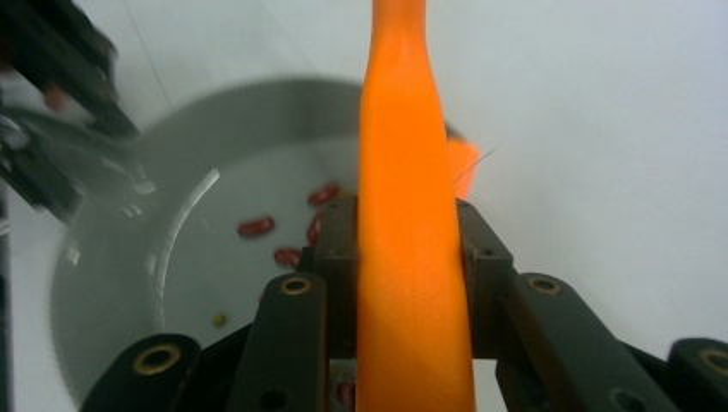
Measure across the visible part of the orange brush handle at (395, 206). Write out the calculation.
True span ≈ 2.2 cm
Edges: (359, 206), (454, 206)
Span in pixels = 454 - 359 = 95 px
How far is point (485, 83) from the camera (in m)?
0.217
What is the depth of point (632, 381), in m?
0.048
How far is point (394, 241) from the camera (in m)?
0.083
